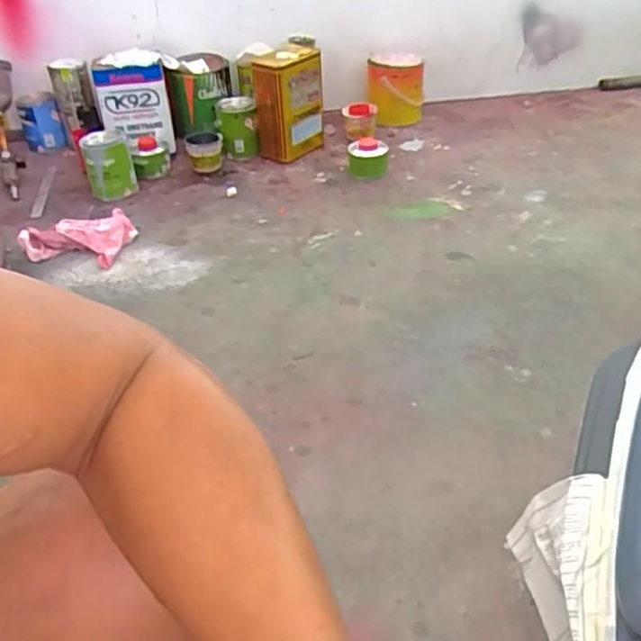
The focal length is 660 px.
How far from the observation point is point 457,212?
55.66 inches

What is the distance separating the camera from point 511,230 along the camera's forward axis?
133.2cm

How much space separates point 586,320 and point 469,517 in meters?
0.464

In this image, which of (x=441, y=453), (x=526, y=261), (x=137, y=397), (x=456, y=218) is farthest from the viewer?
(x=456, y=218)

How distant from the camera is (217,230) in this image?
138.3cm

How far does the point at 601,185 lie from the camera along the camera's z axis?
1.506 meters

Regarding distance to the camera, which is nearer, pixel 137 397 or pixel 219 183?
pixel 137 397

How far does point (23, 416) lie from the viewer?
26.4 centimetres

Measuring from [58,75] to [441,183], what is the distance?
1031mm

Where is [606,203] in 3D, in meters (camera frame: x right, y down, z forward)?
(0.625, -0.257, 1.434)

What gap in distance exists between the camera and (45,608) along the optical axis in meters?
0.347

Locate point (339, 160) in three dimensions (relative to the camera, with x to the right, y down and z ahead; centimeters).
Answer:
(4.8, -39.4, 161.5)

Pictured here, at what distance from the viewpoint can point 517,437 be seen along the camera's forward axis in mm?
907

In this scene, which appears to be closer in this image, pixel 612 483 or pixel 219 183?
pixel 612 483

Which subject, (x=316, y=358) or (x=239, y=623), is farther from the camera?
(x=316, y=358)

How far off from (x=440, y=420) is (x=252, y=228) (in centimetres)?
66.3

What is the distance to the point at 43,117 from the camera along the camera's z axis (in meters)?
1.787

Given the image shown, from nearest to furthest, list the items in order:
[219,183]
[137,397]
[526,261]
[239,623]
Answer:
[239,623], [137,397], [526,261], [219,183]

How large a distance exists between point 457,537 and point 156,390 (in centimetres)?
59.6

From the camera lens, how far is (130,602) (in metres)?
0.350

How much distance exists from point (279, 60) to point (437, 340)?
87.8 cm

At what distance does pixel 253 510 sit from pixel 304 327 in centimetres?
85.9

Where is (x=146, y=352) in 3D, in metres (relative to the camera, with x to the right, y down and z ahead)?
(-0.084, 0.015, 0.316)
